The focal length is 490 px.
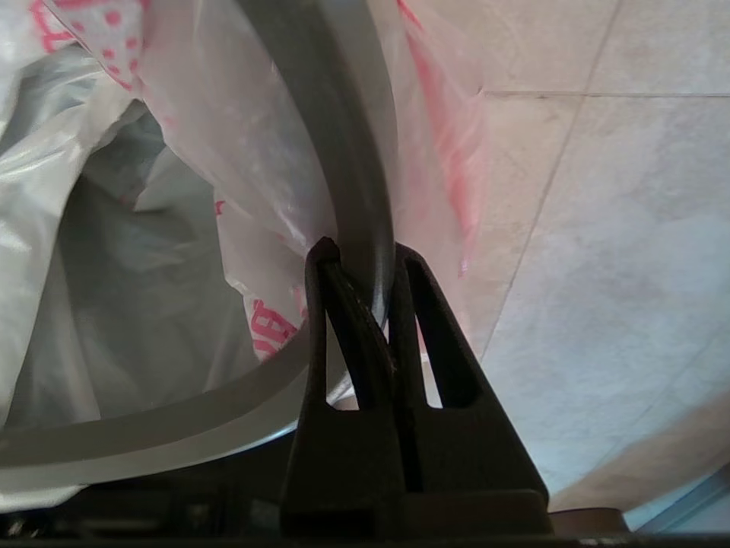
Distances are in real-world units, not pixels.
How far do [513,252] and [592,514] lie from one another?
2.718 feet

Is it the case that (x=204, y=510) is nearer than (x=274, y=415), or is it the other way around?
(x=274, y=415)

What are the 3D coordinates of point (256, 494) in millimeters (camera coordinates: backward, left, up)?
(-435, 98, -198)

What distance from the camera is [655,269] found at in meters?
0.555

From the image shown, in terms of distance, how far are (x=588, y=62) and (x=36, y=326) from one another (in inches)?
15.94

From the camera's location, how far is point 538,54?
373 millimetres

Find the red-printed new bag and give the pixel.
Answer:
(250, 173)

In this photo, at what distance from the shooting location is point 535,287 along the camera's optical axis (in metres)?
0.563

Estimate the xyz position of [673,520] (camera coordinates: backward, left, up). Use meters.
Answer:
(-1.059, -0.650, -0.521)

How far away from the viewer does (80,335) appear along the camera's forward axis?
212 mm

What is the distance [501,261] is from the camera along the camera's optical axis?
529mm

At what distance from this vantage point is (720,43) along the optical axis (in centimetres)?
38.1

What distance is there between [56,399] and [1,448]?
0.026 metres

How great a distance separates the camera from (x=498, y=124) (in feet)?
1.352

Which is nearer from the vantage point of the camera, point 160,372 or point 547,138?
point 160,372

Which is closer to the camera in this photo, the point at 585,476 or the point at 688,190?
the point at 688,190

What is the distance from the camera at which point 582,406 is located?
0.755 meters

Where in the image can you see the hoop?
(321, 114)

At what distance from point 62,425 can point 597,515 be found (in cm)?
115.5
